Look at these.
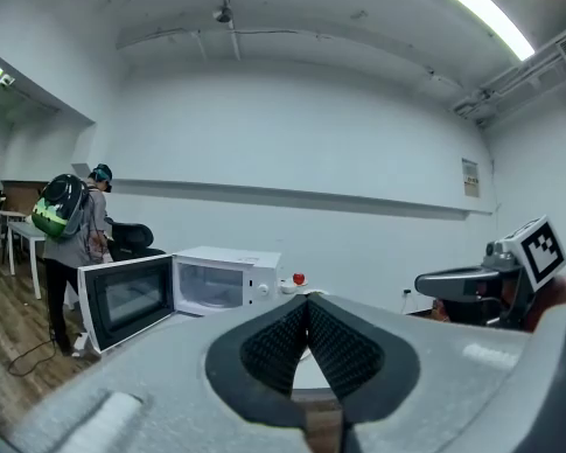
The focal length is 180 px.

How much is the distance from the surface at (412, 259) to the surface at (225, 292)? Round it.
7 feet
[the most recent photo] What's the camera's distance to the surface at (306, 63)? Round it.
5 feet
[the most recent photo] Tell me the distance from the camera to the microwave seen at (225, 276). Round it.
3 feet
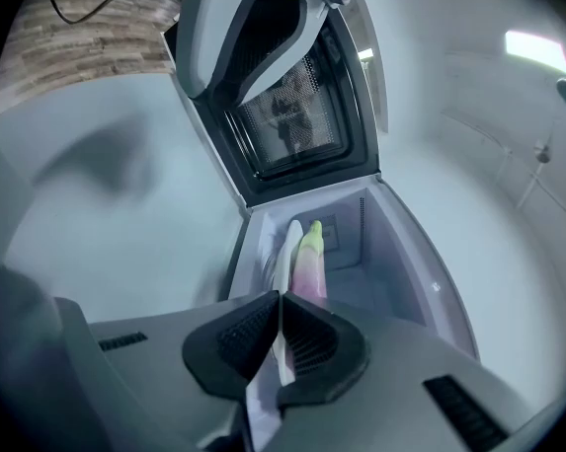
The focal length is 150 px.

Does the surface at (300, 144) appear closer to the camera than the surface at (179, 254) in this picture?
No
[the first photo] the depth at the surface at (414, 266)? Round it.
6 feet
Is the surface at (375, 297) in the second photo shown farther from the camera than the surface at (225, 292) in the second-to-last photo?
No
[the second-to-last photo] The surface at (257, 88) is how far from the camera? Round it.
5 feet
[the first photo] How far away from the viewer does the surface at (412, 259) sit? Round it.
6 feet
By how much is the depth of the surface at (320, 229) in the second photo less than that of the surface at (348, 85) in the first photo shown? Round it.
5 feet
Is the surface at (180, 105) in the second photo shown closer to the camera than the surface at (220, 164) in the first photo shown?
Yes
